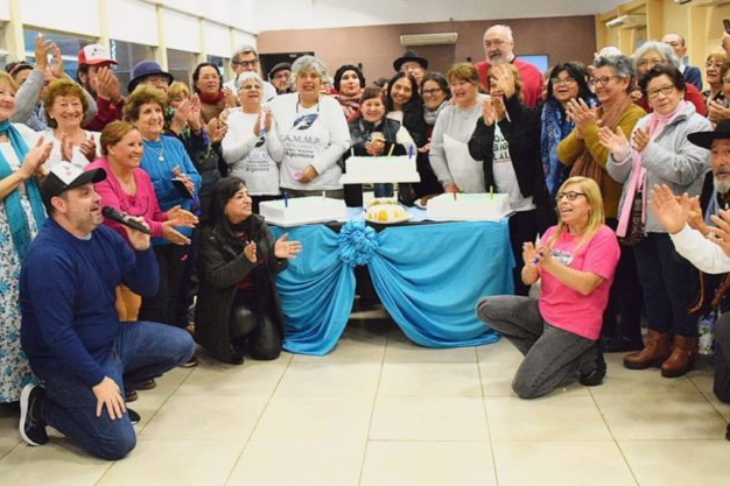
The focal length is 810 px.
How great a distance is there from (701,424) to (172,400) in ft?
7.48

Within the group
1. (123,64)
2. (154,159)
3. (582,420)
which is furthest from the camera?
(123,64)

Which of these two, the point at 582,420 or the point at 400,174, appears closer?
the point at 582,420

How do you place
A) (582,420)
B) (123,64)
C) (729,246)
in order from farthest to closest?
1. (123,64)
2. (582,420)
3. (729,246)

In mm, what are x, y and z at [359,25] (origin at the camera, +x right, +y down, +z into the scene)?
(-110, -4417, 16591)

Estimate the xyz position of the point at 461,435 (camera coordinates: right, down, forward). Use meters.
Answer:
(0.38, 0.77, 3.23)

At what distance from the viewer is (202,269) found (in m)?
4.17

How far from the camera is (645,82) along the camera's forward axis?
12.6 feet

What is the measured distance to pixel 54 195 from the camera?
3.08 m

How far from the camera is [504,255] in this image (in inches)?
171

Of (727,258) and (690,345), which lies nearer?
(727,258)

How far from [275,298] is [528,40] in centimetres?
1351

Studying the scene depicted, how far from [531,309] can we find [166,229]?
175cm

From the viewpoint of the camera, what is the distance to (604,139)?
381cm

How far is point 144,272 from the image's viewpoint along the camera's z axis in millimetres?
3484

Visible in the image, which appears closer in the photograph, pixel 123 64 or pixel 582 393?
pixel 582 393

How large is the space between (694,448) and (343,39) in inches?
571

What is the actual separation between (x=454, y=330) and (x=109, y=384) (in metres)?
1.93

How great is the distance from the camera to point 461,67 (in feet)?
14.8

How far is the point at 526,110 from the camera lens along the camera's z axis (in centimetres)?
441

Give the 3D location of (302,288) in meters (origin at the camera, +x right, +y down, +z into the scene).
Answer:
(-0.34, 0.25, 4.43)

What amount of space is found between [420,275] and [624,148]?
1221 mm

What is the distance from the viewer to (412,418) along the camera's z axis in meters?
3.41
